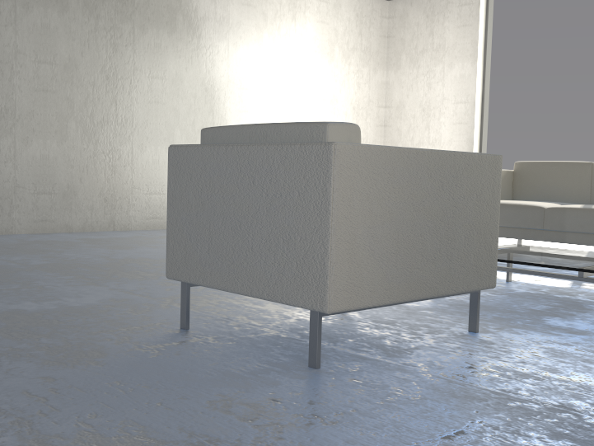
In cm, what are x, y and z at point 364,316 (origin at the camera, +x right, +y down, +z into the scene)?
(25, 34, 268)

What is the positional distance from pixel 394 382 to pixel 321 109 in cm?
604

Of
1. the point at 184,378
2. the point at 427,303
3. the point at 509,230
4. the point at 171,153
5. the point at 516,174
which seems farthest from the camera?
the point at 516,174

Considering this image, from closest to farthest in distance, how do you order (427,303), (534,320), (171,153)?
(171,153)
(534,320)
(427,303)

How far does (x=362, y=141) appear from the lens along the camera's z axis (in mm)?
8129

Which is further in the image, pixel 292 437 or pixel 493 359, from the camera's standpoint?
pixel 493 359

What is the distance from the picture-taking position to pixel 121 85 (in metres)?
6.02

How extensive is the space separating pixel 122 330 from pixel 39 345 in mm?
299

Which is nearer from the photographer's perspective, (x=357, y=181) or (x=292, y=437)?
(x=292, y=437)

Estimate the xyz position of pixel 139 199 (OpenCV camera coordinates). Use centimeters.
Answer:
(-134, -20, 621)

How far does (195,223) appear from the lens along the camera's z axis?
89.1 inches

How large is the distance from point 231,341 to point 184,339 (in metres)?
0.14

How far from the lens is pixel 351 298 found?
191 cm

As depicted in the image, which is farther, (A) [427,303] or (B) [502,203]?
(B) [502,203]

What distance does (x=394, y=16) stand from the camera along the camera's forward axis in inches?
324

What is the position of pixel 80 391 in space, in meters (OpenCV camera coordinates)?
(-0.50, 0.38, 1.66)

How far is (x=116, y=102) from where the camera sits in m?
6.00

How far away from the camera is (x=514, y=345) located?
2284 mm

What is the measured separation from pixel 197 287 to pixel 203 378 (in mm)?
1447

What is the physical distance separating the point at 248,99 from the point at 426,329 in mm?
4826

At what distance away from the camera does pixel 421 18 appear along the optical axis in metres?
7.95

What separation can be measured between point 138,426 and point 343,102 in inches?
264

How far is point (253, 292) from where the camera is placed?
2071mm
